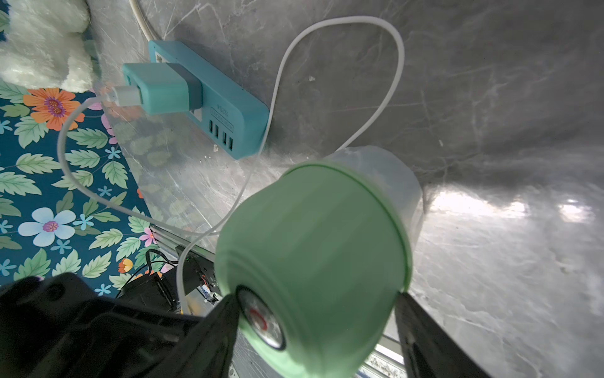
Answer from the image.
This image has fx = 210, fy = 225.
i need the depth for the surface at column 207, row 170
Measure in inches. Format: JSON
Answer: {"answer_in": 11.4}
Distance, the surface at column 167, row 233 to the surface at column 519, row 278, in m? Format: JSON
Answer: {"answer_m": 0.635}
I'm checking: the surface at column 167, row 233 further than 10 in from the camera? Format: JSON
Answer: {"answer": true}
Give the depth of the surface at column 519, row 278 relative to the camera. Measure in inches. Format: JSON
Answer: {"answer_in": 4.8}
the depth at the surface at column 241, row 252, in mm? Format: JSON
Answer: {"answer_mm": 79}
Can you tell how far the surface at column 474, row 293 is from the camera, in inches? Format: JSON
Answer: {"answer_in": 5.5}
